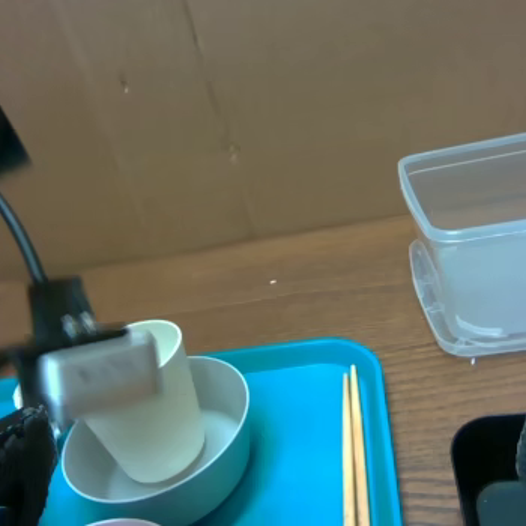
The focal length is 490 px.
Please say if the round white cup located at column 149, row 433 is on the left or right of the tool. left
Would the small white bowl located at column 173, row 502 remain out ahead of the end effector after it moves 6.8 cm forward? yes
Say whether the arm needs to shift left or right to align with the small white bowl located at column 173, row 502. left
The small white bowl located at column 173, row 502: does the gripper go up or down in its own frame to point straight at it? down
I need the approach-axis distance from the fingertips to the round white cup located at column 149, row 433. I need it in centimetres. 14.6 cm
